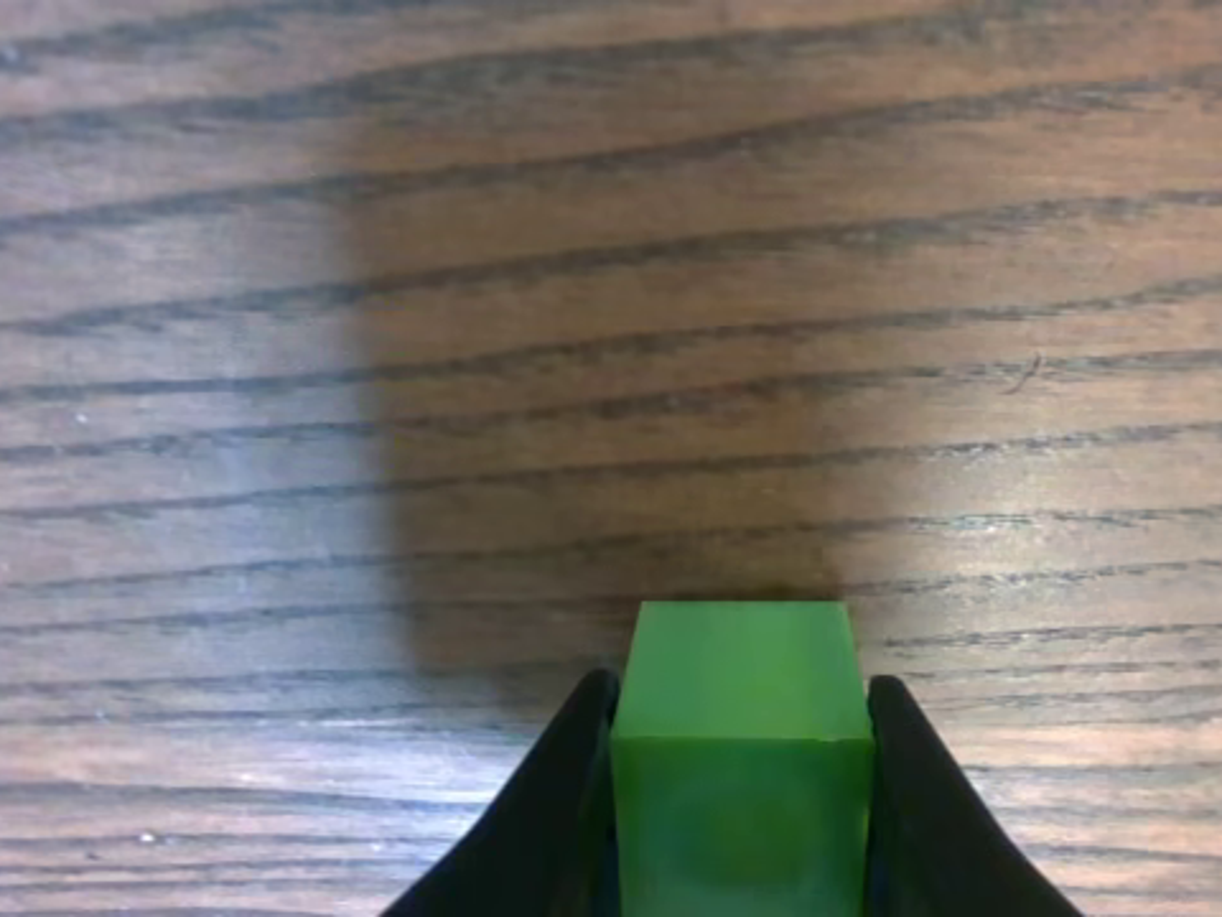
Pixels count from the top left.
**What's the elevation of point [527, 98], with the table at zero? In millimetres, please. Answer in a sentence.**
Its height is 0mm.

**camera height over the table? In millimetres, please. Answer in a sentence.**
It's 100mm up.

